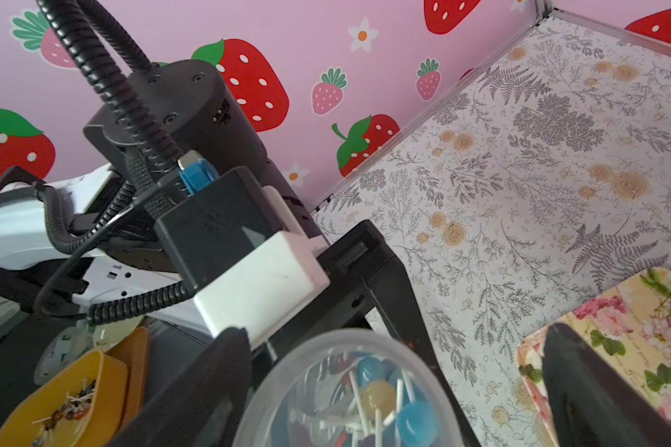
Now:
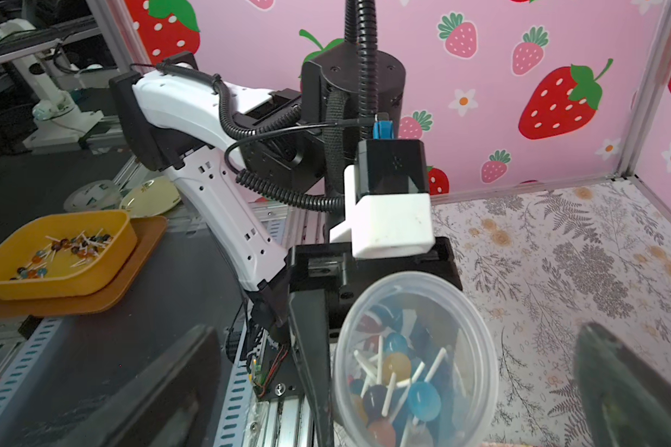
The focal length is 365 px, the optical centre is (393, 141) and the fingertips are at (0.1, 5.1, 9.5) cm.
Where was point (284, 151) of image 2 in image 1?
[144, 231]
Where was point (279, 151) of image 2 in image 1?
[138, 235]
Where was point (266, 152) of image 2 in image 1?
[125, 246]
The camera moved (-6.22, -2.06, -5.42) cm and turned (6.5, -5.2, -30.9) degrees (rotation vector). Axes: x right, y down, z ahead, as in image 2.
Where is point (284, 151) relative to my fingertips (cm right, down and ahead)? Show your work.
Match in image 1: (144, 231)
Lens distortion: small
With the camera's turn undone = (144, 231) rotated by (-6.5, 5.2, 30.9) degrees = (165, 140)
Parallax in x = 165 - 284 = -119 px
Pixels from centre = 165 - 393 = -228 px
Depth = (focal length * move right - pixels from centre * move ahead) / parallax = (365 * (-6.22) - (-228) * (-5.42)) / (-119) = (-2270.3 - 1235.76) / (-119) = -3506.06 / (-119) = 29.5 cm
Right of the camera = (x - centre x) * depth / focal length = (284 - 393) * 29.5 / 365 = -8.8 cm
Down from the camera = (y - centre y) * depth / focal length = (151 - 141) * 29.5 / 365 = 0.8 cm
Offset = (right, down, depth) - fingertips = (-8.8, 0.8, 29.5) - (0.1, 5.1, 9.5) = (-8.9, -4.3, 20.0) cm
Would the fingertips close on that exact spot? no
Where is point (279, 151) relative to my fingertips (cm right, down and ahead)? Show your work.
Match in image 1: (138, 235)
Lens distortion: small
With the camera's turn undone = (138, 235) rotated by (-6.5, 5.2, 30.9) degrees = (159, 140)
Parallax in x = 159 - 279 = -120 px
Pixels from centre = 159 - 393 = -234 px
Depth = (focal length * move right - pixels from centre * move ahead) / parallax = (365 * (-6.22) - (-234) * (-5.42)) / (-120) = (-2270.3 - 1268.28) / (-120) = -3538.58 / (-120) = 29.5 cm
Right of the camera = (x - centre x) * depth / focal length = (279 - 393) * 29.5 / 365 = -9.2 cm
Down from the camera = (y - centre y) * depth / focal length = (151 - 141) * 29.5 / 365 = 0.8 cm
Offset = (right, down, depth) - fingertips = (-9.2, 0.8, 29.5) - (0.1, 5.1, 9.5) = (-9.3, -4.3, 20.0) cm
Would the fingertips close on that exact spot? no
